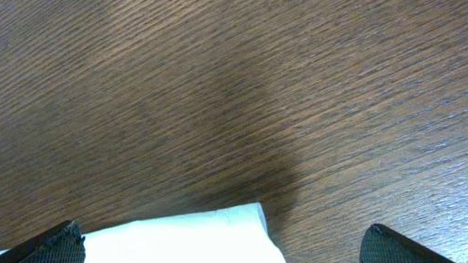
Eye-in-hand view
The white cloth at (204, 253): offset from the fingertips, in the hand frame? A rough figure will do.
left by 1 cm, down by 4 cm, forward by 3 cm

